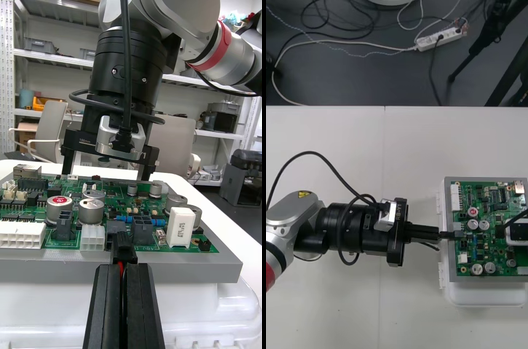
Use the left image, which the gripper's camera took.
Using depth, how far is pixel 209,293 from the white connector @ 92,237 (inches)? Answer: 3.4 in
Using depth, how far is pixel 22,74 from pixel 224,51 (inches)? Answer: 105.2 in
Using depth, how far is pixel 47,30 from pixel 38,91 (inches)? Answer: 25.8 in
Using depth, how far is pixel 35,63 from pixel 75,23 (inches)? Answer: 25.1 in
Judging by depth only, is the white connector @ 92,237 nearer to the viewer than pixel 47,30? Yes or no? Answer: yes
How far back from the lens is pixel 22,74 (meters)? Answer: 2.393 m
